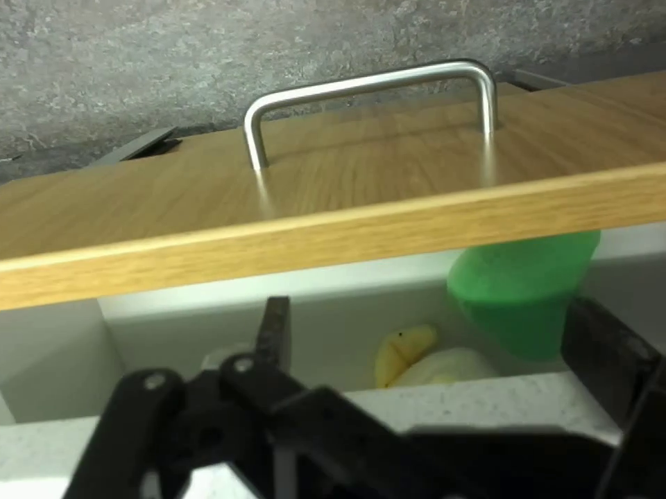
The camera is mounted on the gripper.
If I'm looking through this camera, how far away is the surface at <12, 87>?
About 98.4 cm
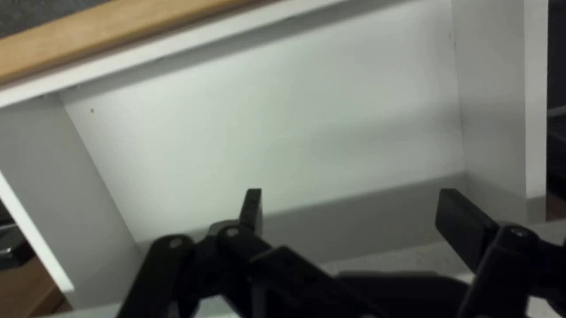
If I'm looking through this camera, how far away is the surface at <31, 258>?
About 38.7 cm
